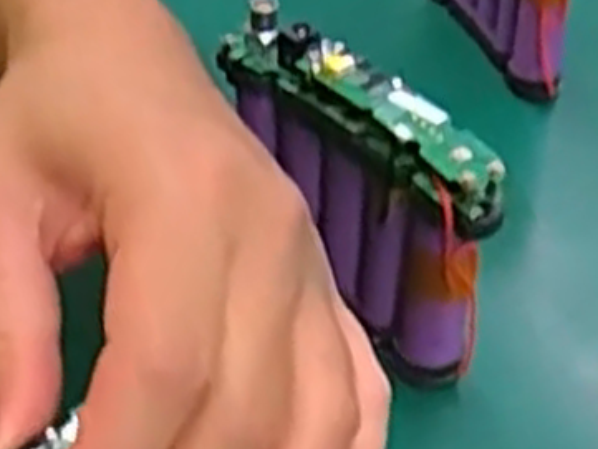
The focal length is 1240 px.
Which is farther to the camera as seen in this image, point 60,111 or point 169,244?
point 60,111

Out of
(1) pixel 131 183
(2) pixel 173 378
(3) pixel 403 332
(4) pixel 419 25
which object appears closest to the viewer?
(2) pixel 173 378

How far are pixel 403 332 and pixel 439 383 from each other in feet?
0.09

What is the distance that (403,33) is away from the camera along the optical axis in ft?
2.06

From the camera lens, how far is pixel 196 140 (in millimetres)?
279

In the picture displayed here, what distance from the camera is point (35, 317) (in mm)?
284

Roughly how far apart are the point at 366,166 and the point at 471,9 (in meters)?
0.22

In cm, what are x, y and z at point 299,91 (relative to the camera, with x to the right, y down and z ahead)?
(0.0, -4.3, 40.6)

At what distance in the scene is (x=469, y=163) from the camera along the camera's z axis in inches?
14.24

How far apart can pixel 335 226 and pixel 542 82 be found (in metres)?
0.16

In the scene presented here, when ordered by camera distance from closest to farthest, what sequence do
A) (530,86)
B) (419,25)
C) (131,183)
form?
(131,183) < (530,86) < (419,25)

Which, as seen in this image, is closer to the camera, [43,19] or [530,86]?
[43,19]

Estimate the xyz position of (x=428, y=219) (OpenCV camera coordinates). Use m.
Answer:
(0.040, -0.002, 0.381)

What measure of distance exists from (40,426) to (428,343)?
0.16 m

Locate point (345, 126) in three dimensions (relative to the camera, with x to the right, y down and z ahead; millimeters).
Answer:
(15, -31, 395)

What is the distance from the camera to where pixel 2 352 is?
0.28 meters

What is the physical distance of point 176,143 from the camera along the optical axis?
0.917 feet

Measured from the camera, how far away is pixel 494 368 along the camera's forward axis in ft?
1.43

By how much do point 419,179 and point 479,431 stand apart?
0.304 feet

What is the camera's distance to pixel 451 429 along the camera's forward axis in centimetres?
40.7

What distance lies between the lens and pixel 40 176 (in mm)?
291

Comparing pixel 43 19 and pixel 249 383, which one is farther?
pixel 43 19

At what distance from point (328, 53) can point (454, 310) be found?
0.09 meters
